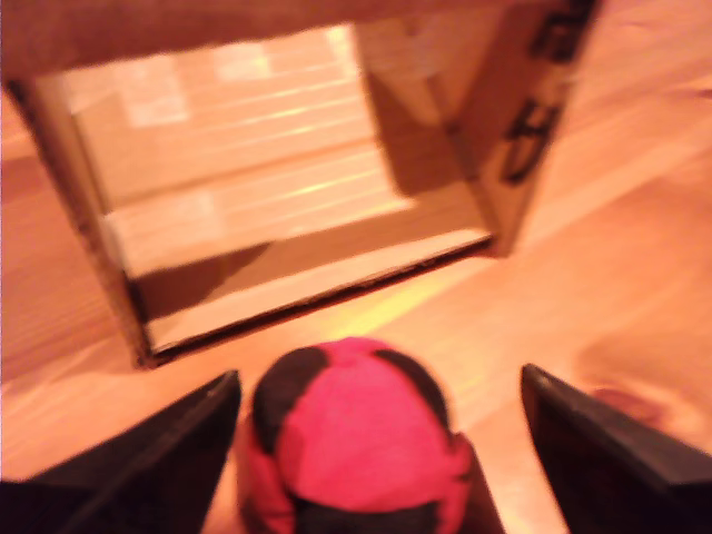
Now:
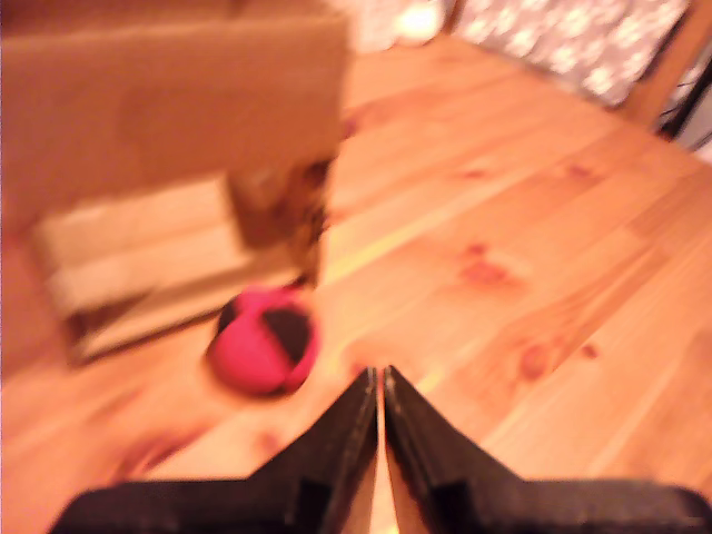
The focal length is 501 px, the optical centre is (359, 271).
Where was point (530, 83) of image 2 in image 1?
out of view
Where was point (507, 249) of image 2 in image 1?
out of view
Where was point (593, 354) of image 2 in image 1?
out of view
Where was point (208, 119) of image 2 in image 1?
out of view
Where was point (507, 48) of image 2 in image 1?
out of view
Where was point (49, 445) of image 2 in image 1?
hidden
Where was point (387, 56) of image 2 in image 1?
out of view
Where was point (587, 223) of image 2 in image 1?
out of view
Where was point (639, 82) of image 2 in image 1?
out of view
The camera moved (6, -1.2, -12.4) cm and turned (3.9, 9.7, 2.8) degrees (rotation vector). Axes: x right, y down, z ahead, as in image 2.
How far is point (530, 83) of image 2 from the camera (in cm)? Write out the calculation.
In image 1: out of view, so can't triangulate
Depth ~ 63.1 cm
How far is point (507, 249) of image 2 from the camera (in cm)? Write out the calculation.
In image 1: out of view, so can't triangulate
Depth ~ 39.4 cm
